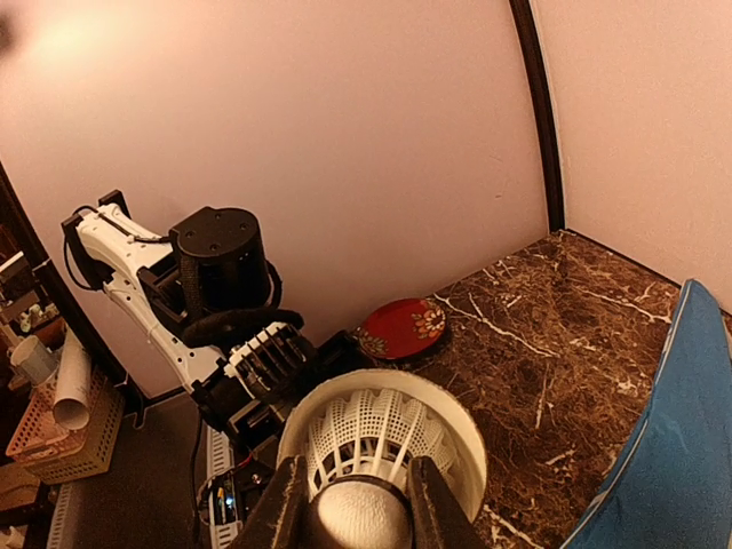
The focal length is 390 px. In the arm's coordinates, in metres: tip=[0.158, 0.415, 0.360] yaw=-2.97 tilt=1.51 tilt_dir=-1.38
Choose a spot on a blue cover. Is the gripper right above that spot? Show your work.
Blue cover: pixel (665, 496)
Where the gripper would land: below the picture
Gap right in the picture ≈ 0.241 m
Gap up in the picture ≈ 0.069 m
Picture right, in the arm's axes = (cos(yaw), sin(yaw)) = (cos(-2.97), sin(-2.97)) = (-0.985, -0.171)
Picture up, in the arm's axes = (-sin(yaw), cos(yaw)) = (0.171, -0.985)
Move = gap right · picture right + gap up · picture up = 0.241 · (-0.985, -0.171) + 0.069 · (0.171, -0.985) = (-0.226, -0.109) m
New position = tip + move = (0.158, 0.415) + (-0.226, -0.109) = (-0.068, 0.306) m
Distance to move = √((-0.226)² + (-0.109)²) = 0.251 m
Lined up (within 0.02 m)? 0.251 ≥ 0.02, so no
